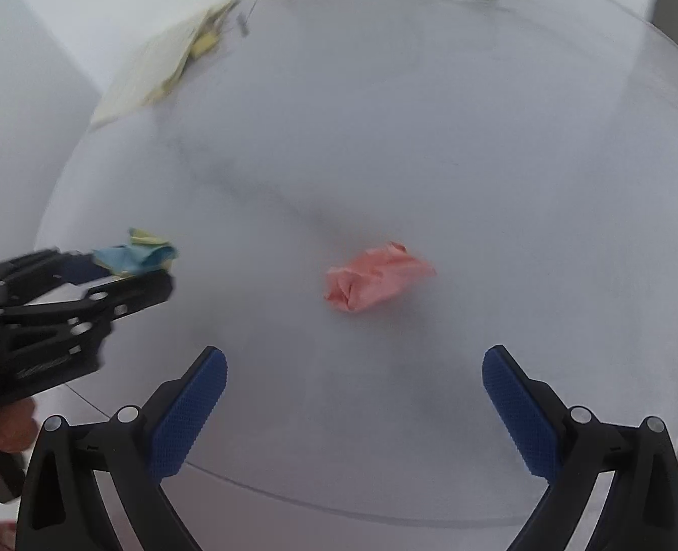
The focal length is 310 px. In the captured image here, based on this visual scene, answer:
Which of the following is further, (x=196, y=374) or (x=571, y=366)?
(x=571, y=366)

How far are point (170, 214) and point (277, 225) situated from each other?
0.397 feet

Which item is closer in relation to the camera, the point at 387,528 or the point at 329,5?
the point at 387,528

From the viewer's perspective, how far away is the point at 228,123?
10.80 inches

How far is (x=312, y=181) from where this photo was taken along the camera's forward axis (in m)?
0.21

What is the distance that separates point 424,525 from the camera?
12.2cm

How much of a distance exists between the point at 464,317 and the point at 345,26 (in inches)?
14.64

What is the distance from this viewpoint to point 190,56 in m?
0.40

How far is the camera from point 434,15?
26.7cm

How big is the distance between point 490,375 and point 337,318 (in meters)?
0.10

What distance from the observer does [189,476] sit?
0.16 meters

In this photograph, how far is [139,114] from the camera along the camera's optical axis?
371 millimetres

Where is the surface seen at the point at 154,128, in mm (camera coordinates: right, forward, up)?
(-253, 328, 194)

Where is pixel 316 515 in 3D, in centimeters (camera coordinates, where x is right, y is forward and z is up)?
(-1.5, 13.9, -13.8)

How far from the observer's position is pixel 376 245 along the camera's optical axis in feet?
0.61

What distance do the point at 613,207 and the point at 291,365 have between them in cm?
23.9

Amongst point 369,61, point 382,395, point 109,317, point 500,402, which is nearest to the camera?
point 500,402

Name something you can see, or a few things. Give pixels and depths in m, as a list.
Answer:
- pink paper (374, 276): 0.161 m
